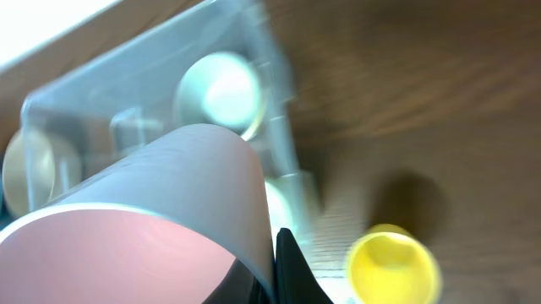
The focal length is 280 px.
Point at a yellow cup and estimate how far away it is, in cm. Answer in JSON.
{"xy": [391, 266], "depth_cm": 31.5}
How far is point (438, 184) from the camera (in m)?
0.303
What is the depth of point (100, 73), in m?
0.357
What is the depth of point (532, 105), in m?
0.272
